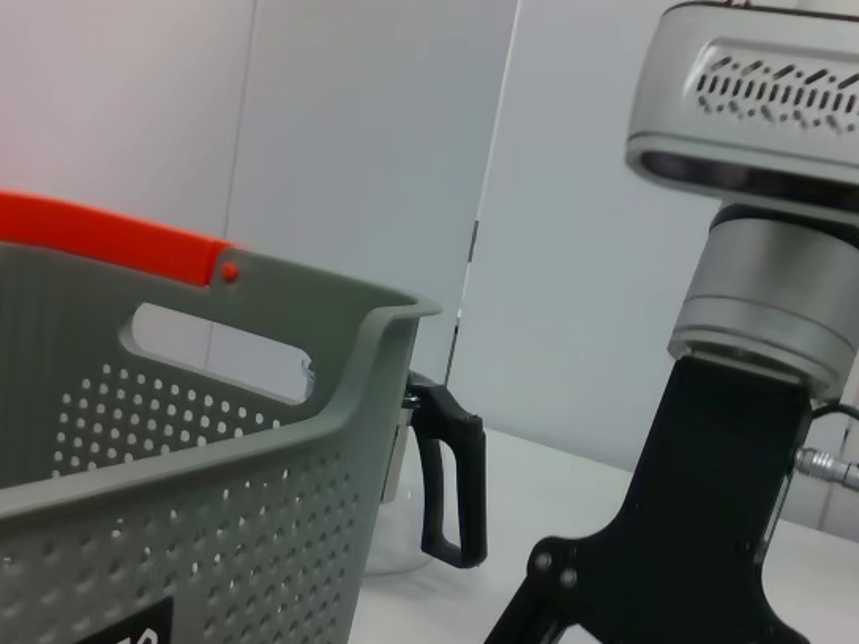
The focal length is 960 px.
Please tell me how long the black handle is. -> 10.9 cm.
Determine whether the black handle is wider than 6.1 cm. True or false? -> False.
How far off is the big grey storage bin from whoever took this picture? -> 24.3 cm.
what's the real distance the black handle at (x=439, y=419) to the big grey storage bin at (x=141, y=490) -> 32.5 cm.
